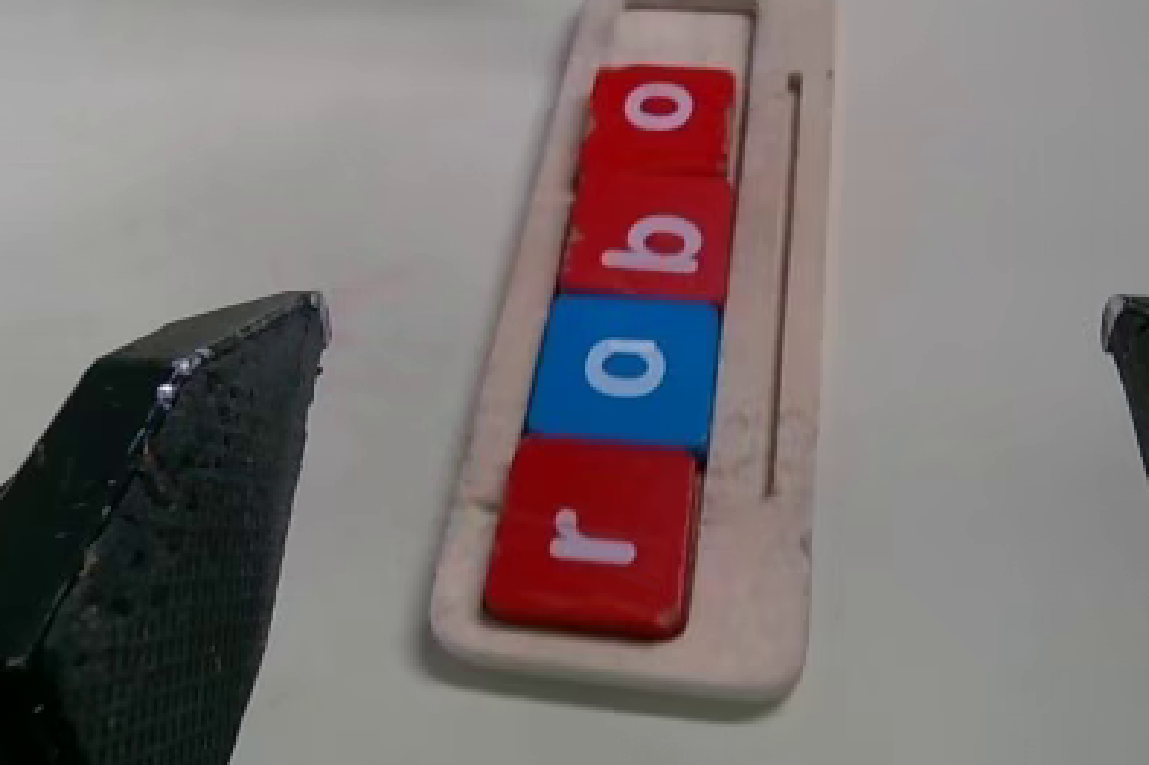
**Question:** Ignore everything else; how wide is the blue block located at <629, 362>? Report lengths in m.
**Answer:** Maybe 0.031 metres.

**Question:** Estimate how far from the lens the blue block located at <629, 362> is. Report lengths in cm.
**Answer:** It's about 20.3 centimetres away.

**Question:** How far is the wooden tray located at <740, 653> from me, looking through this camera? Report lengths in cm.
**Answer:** The depth is 17.5 centimetres.

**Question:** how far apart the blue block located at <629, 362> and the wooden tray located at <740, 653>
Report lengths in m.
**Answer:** Best guess: 0.053 metres.

